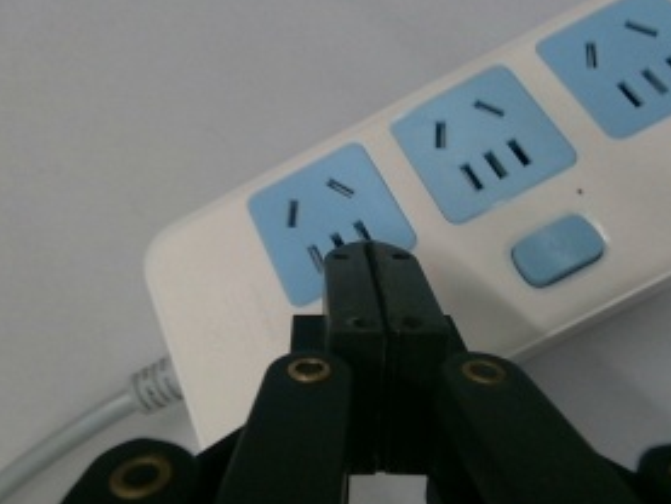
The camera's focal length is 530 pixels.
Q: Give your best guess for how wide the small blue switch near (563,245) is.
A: Roughly 0.011 metres
